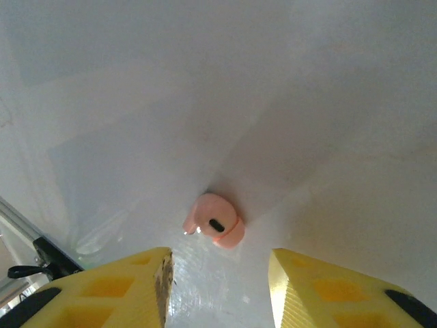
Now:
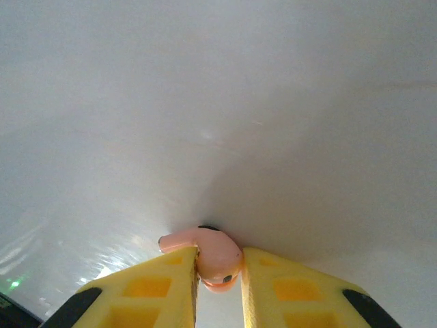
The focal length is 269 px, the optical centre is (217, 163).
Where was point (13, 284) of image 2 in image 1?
hidden
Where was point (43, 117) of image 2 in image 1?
[167, 123]
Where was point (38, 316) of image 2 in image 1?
hidden
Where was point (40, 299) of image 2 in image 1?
hidden
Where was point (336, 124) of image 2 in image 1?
out of view
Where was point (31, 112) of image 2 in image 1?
[155, 117]
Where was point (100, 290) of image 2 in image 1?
on the gripper
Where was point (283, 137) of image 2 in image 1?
out of view
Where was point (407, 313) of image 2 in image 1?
out of view
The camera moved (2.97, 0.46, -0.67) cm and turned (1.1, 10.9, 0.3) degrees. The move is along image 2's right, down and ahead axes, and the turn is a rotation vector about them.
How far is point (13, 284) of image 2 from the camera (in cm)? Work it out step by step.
Match in image 1: hidden, so can't triangulate
Depth ≈ 21.5 cm
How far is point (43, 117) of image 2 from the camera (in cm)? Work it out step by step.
Match in image 1: (167, 123)
Lens distortion: small
Corrected for the turn = (167, 123) rotated by (-1.1, -10.9, -0.3) degrees = (111, 127)
Parallax in x = 111 - 43 = 68 px
Pixels from centre = 111 - 217 = -106 px
Depth = (focal length × move right - pixels from centre × move ahead) / parallax = (269 × 2.97 - (-106) × (-0.67)) / 68 = (798.93 - 71.02) / 68 = 727.91 / 68 = 10.7 cm
